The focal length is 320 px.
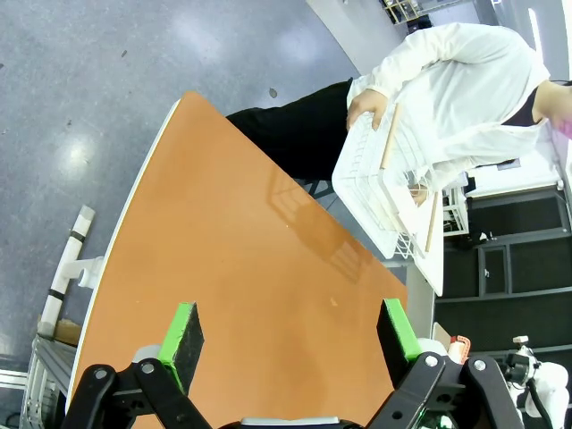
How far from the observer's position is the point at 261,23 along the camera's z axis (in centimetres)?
191.4

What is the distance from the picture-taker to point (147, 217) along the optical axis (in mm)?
436

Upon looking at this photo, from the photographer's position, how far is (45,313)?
805 mm

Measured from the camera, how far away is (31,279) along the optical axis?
0.79m

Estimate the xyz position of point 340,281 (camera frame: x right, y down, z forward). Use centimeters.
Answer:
(14.6, 16.8, 85.1)

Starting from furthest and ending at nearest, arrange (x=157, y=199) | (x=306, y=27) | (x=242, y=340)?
(x=306, y=27) > (x=242, y=340) > (x=157, y=199)

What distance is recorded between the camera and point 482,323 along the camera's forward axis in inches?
121.33

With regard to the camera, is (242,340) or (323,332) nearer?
(242,340)

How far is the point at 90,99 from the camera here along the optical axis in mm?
1008

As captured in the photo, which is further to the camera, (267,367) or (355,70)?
(355,70)

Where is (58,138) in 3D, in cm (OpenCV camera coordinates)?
(-78.7, -28.1, 90.5)

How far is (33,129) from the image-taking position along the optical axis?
82.9 centimetres

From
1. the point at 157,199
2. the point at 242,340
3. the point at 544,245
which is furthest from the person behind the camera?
the point at 544,245

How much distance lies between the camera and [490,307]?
10.134 ft

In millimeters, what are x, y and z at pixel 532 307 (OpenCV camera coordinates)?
(2744, 986, 2771)

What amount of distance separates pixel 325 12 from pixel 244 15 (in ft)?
4.31

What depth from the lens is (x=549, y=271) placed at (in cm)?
279.6

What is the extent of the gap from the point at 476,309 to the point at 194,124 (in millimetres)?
3747

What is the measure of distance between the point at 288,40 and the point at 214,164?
201.3 centimetres

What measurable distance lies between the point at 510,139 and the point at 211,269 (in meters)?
0.79

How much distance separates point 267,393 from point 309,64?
2366 millimetres

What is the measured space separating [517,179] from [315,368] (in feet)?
13.45

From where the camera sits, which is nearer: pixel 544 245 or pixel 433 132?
pixel 433 132
